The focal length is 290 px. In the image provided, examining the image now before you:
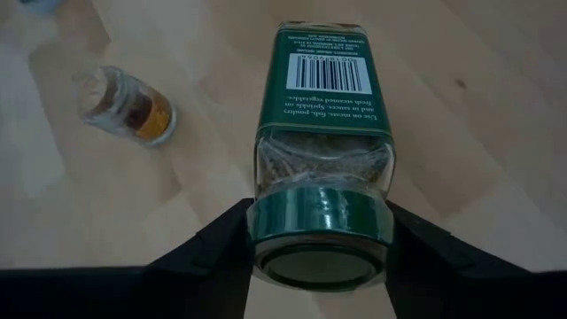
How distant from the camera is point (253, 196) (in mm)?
191

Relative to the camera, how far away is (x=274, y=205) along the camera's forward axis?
0.238 feet

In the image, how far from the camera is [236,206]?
0.314ft

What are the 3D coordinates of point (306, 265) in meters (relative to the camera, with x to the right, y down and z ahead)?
(0.005, 0.028, 0.077)

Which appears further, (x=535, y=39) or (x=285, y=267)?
(x=535, y=39)

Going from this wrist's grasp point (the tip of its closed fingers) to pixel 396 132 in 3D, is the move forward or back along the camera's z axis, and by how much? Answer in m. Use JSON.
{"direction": "forward", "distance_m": 0.066}

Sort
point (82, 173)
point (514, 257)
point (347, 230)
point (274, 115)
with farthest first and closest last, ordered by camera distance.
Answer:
point (82, 173) → point (514, 257) → point (274, 115) → point (347, 230)

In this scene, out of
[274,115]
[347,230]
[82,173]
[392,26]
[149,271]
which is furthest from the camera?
[82,173]

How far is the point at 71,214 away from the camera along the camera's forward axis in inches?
8.88

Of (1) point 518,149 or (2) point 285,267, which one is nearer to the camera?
(2) point 285,267

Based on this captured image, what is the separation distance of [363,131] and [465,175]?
110 mm

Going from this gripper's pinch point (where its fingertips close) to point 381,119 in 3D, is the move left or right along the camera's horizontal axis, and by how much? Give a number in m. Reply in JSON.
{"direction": "right", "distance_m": 0.019}

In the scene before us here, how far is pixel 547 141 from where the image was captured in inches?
6.09

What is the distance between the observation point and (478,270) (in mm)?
57

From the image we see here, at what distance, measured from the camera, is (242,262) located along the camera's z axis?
0.080 m

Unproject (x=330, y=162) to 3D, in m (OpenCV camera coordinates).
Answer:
(0.013, 0.001, 0.080)

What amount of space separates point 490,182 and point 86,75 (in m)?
0.239

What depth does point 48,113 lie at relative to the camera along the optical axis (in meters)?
0.256

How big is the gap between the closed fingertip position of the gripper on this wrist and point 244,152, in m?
0.100

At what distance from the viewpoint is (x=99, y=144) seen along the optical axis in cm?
23.3

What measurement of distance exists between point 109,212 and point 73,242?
0.038m

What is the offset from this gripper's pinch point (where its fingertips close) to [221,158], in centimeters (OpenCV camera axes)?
(-5.6, -2.0, 9.3)

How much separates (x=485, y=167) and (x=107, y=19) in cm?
32.3

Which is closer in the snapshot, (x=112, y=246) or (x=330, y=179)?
(x=330, y=179)

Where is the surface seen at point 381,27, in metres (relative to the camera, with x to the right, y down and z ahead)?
(0.064, -0.090, 0.192)

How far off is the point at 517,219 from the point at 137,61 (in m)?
0.288
